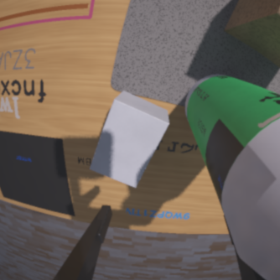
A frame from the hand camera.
Q1. For alignment with the block near x=129, y=138, how much vertical motion in the tool frame does the gripper need? Give it in centimetres. Roughly is fine.
A1. Up: 3 centimetres

Q2. teleop check: sideways distance from claw to the block near x=129, y=138? Give it in centimetres. Roughly is fine.
A2. Left: 3 centimetres

Q3. Tell me how much farther the gripper must advance to line up with the block near x=129, y=138. Give it in centimetres. Roughly is fine.
A3. 5 centimetres

